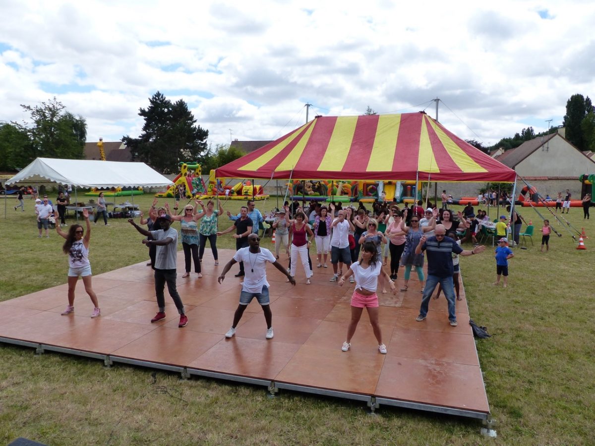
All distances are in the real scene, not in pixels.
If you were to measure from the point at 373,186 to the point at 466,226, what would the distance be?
22.5m

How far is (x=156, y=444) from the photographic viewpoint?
12.0ft

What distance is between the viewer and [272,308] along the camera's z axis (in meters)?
6.96

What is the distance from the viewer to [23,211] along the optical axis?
938 inches

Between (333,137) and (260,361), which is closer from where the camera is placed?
(260,361)

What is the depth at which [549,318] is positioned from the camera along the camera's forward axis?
22.4 feet

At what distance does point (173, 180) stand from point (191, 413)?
41586 millimetres

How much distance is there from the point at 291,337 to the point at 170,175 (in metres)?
45.0

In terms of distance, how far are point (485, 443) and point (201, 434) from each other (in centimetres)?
254

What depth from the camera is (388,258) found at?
10961 mm

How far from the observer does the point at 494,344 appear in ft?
19.1

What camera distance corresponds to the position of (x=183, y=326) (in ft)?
19.9

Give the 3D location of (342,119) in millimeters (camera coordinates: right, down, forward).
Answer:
(1627, -3708, 14867)

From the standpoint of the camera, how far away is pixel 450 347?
544cm

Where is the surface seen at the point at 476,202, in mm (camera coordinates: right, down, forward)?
(12910, -1446, 29859)

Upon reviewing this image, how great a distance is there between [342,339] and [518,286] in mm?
5165

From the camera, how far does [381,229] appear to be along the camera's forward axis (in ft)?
33.4

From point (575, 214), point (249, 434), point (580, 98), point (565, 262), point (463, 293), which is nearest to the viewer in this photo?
point (249, 434)

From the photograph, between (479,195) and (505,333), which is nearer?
(505,333)

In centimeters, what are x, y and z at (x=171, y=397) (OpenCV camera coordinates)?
(-133, 184, 438)

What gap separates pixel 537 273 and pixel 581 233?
549 centimetres

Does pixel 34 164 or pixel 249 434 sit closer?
pixel 249 434

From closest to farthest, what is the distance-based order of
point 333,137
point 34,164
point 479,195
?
point 333,137 → point 34,164 → point 479,195
